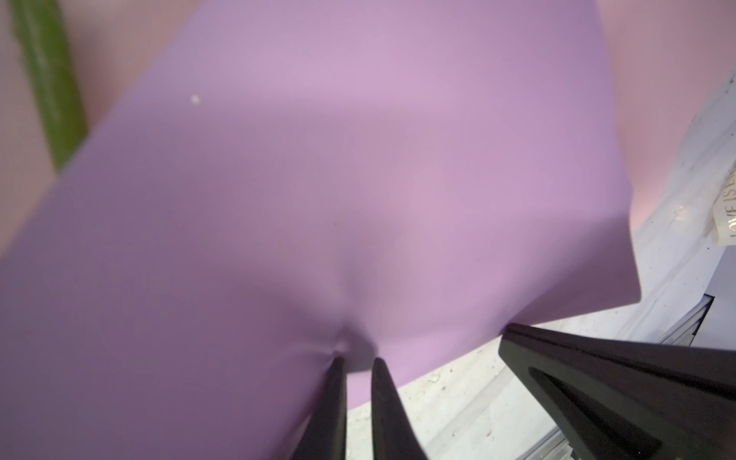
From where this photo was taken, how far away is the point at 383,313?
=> About 9.9 cm.
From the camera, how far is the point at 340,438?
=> About 7.1 cm.
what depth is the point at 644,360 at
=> About 9.8 cm.
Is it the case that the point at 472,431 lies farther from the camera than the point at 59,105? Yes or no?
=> Yes.
